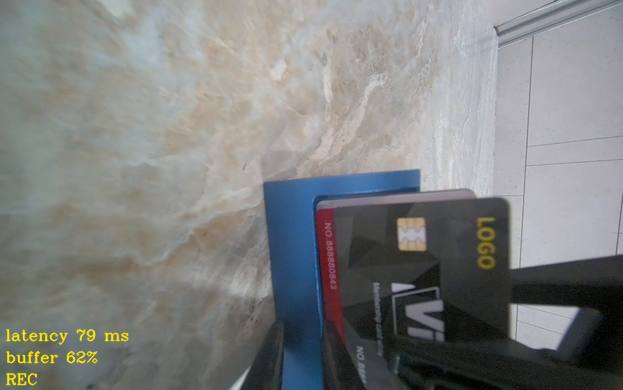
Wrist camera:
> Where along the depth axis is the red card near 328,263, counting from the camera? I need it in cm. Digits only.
8.6
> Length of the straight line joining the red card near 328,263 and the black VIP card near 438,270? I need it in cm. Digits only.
3.8
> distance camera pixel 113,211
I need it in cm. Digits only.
5.7
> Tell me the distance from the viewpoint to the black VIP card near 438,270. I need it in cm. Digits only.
7.5
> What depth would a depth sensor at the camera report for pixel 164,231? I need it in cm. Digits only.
6.5
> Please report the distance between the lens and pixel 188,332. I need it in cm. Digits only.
7.0
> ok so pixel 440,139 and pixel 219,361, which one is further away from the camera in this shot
pixel 440,139
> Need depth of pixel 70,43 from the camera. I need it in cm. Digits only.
5.1
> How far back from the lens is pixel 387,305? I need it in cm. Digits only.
8.2
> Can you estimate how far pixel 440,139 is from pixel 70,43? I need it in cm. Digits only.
26.0
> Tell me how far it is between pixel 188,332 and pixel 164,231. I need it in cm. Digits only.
3.1
